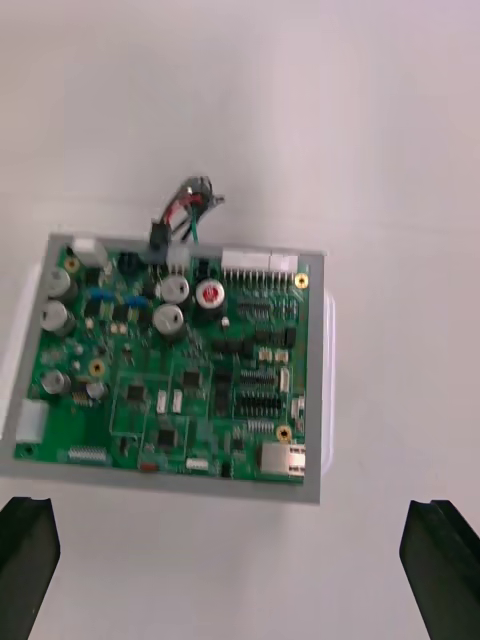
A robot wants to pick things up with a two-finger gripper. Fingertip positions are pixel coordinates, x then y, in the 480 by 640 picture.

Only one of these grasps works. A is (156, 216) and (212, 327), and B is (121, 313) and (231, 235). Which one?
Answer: A

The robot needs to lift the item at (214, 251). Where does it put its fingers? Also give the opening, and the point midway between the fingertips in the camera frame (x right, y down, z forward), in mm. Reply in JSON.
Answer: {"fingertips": [[158, 215], [228, 318]], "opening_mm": 90, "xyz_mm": [-28, -38, 264]}

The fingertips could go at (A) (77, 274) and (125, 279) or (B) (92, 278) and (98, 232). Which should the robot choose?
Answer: B

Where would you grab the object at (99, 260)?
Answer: [[90, 278], [95, 231]]

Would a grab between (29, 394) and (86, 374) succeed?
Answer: Yes

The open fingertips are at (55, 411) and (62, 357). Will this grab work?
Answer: Yes

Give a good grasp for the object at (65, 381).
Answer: [[53, 412], [60, 356]]

